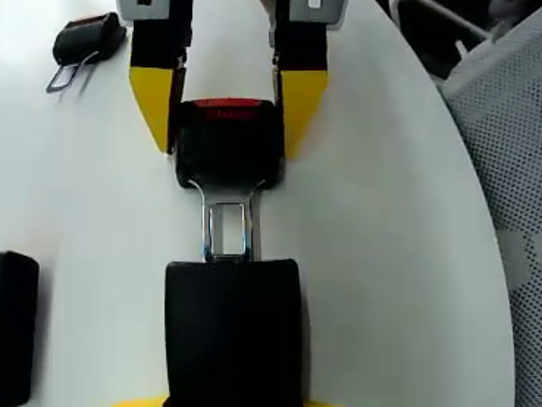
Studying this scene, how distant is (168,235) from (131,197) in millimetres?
29

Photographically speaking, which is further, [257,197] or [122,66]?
[122,66]

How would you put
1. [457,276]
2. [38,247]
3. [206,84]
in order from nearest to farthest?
[38,247] < [457,276] < [206,84]

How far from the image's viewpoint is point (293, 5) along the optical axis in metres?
0.11

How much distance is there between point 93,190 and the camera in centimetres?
14.5

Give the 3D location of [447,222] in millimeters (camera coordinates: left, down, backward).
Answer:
(-105, 7, -164)

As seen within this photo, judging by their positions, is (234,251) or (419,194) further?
(419,194)

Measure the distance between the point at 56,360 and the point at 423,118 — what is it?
0.867 ft

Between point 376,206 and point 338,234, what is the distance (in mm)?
29

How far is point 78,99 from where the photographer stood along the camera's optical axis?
17.4cm

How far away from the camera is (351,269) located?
14.3 cm

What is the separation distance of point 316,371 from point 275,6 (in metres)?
0.16

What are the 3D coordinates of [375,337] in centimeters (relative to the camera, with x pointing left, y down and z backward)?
(-5.0, 6.0, -13.0)

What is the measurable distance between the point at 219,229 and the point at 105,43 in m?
0.17

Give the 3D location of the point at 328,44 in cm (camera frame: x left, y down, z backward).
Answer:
(-4.8, -12.6, -22.2)

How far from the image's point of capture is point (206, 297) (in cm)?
9.8

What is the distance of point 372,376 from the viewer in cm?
12.2

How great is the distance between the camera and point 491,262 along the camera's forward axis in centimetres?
15.8

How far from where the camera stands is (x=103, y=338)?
0.373ft

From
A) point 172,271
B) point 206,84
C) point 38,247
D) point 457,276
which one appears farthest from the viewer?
point 206,84

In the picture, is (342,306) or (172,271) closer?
(172,271)

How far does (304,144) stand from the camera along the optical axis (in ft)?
0.56
